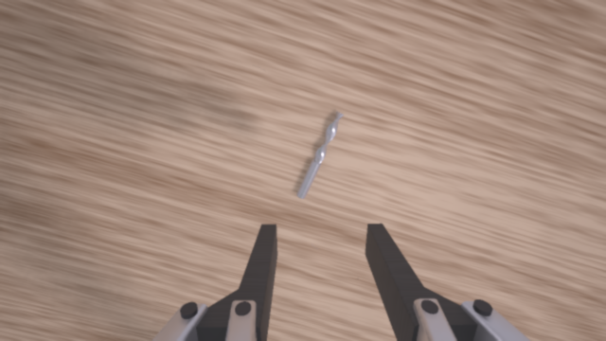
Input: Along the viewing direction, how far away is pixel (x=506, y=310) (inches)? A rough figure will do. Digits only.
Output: 11
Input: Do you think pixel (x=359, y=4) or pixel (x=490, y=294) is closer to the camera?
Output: pixel (x=359, y=4)
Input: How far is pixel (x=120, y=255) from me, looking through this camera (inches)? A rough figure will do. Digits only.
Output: 11
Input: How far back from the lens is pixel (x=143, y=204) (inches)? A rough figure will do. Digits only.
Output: 10
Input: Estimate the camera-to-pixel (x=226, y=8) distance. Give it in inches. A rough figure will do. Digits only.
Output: 8
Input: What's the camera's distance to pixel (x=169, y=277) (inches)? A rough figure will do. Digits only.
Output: 11
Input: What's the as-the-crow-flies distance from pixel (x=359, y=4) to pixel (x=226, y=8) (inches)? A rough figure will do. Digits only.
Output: 4
